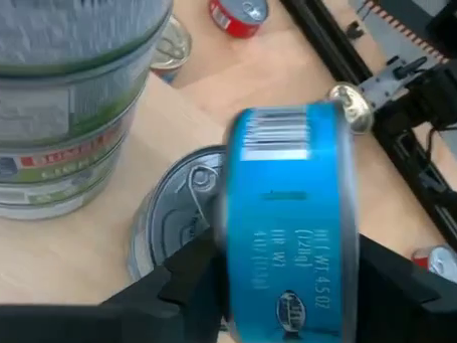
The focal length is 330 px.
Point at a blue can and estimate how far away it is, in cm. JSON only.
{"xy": [285, 225], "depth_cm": 7.7}
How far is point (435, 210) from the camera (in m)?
0.54
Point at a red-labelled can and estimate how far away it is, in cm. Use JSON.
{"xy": [437, 260], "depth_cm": 48.3}
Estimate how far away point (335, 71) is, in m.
0.55
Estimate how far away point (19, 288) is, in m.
0.16
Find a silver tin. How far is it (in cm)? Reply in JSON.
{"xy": [174, 210], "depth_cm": 13.4}
